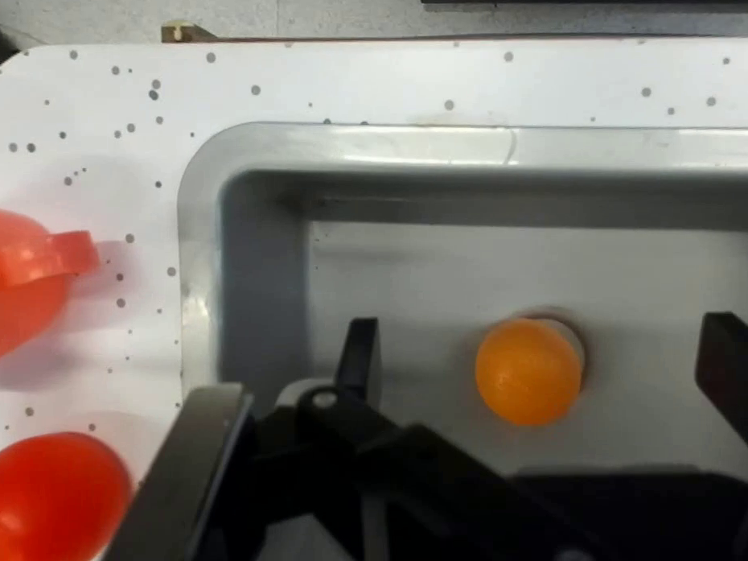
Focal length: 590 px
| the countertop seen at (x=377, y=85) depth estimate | 19.0 cm |
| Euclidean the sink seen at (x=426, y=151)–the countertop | 2.6 cm |
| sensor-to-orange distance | 20.4 cm |
